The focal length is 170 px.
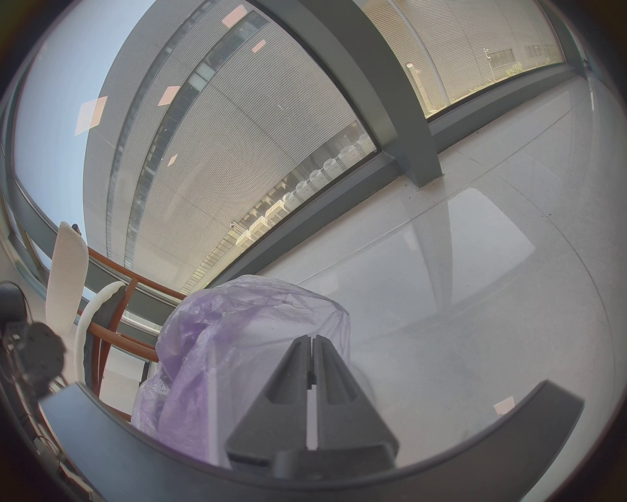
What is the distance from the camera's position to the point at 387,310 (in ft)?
0.826

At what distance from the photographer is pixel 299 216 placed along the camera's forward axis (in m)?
0.499

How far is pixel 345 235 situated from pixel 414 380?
31.9 cm

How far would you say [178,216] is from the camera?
1.726 ft

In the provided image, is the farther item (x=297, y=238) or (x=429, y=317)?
(x=297, y=238)

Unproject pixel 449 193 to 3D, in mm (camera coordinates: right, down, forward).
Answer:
(270, -114, 264)

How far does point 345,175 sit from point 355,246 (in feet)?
0.717

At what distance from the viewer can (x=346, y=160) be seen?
1.408ft

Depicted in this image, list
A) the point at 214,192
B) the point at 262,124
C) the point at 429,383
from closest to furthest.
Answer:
the point at 429,383 < the point at 262,124 < the point at 214,192

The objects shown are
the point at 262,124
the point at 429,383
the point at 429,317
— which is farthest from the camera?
the point at 262,124

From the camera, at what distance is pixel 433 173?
0.288 metres

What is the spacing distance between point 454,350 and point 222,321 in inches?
10.34

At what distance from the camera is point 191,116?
309mm

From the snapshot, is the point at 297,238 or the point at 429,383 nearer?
the point at 429,383

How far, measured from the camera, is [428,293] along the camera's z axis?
0.726 ft

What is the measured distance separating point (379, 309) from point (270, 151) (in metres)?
0.453

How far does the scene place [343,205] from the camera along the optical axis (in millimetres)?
430

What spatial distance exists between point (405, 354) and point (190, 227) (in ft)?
2.429

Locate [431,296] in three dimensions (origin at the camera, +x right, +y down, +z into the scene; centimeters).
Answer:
(17.9, 6.6, 21.7)

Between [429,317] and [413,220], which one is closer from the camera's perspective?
[429,317]

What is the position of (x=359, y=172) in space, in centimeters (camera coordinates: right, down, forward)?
(12.5, -21.1, 41.4)

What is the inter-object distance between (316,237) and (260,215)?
219 mm

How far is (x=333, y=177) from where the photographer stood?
46.5 centimetres
